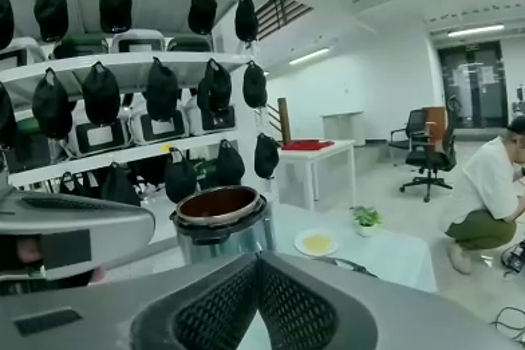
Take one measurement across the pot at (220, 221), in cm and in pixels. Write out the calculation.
Real size ≈ 22.6 cm
Opposite edges: (175, 230), (270, 214)
Size in pixels = √((270 - 175)² + (230 - 214)²) = 96 px
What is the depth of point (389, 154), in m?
3.65
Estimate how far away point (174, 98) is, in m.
0.82
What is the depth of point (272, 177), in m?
1.23
